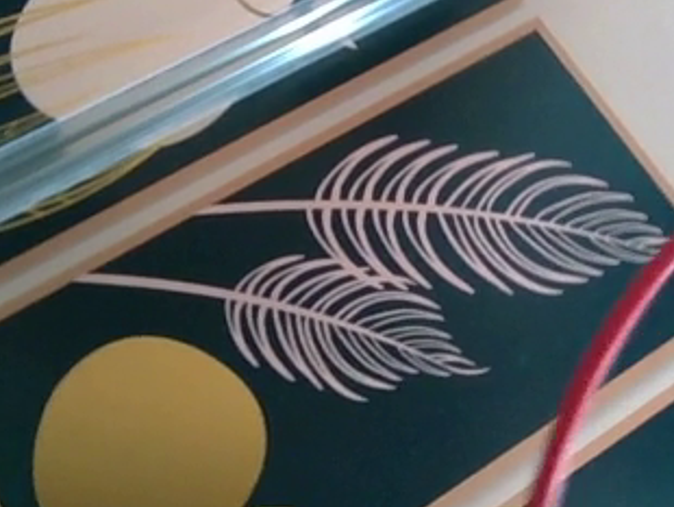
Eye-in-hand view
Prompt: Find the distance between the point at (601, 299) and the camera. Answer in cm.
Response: 73.2 centimeters

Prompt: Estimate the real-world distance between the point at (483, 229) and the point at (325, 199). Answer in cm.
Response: 14.2 centimeters

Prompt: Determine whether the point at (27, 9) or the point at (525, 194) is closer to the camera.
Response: the point at (27, 9)

